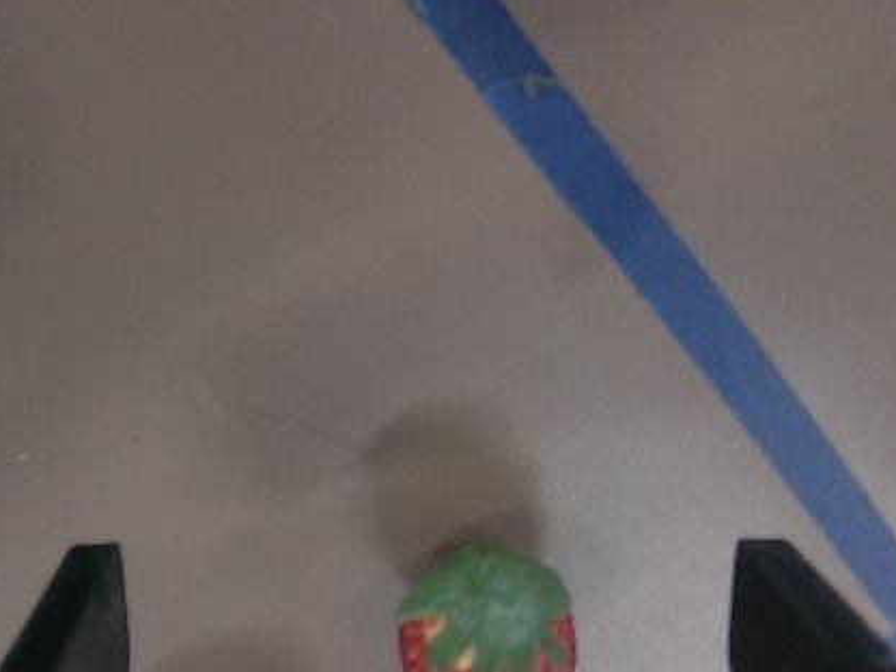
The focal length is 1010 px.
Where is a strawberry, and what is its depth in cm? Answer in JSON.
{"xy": [490, 645], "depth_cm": 16.9}
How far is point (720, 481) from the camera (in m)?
0.176
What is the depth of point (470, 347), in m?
0.164
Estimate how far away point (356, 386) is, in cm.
16.8
